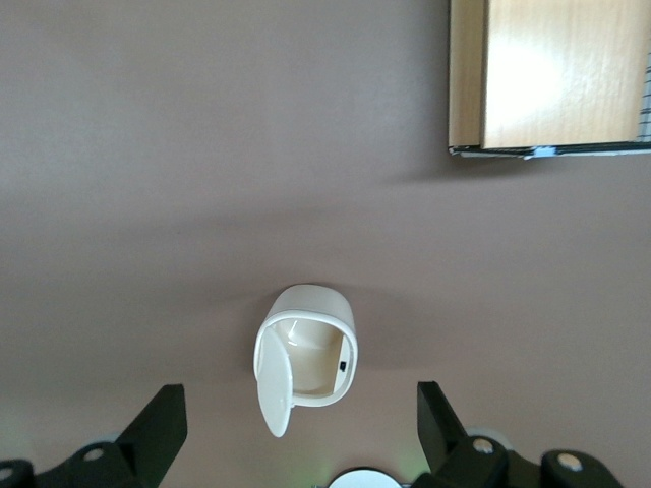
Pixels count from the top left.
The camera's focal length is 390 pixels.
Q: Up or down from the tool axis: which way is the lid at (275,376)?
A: Down.
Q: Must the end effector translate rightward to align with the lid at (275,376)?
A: no
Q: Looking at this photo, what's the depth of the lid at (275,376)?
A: Roughly 474 millimetres.
